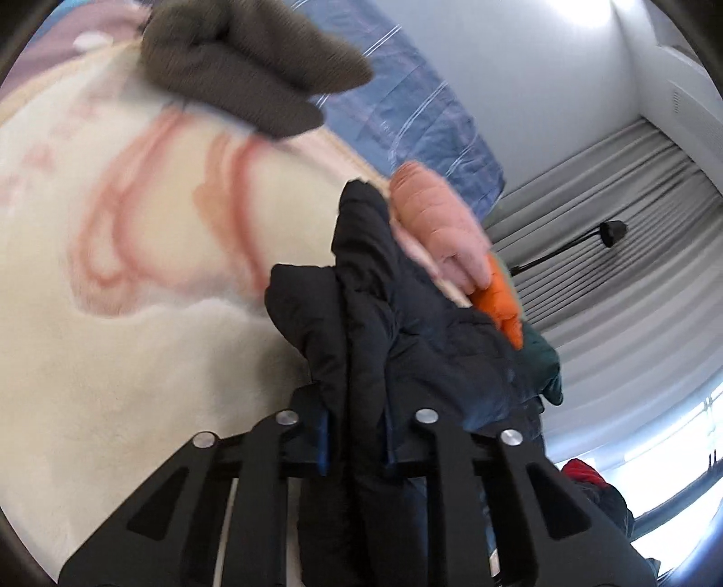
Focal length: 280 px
So how far away from us is the pink puffy garment @ (438, 217) in this picture (inches)? Leave out the unit. Answer: 19.5
So how far away from us is the blue striped sheet @ (407, 109) in this picture (inches)? Leave out the unit. Answer: 34.3
So how far away from us is the spot at pixel (574, 409) in this picture (inches)? Leave out the unit. Answer: 38.0
So how far away from us is the spot at pixel (479, 95) in this picture (inches)? Leave out the unit. Answer: 39.9
So how far away from us is the spot at pixel (488, 151) in this picture (inches)? Leave out the unit. Answer: 45.3
So how far away from us is the spot at pixel (538, 325) in this picture (inches)? Leave out the unit. Answer: 48.8
What's the depth to the spot at pixel (550, 325) (inches)? Leave out the unit. Answer: 47.1
depth of the spot at pixel (281, 114)
[inches] Leave out the unit. Answer: 9.7
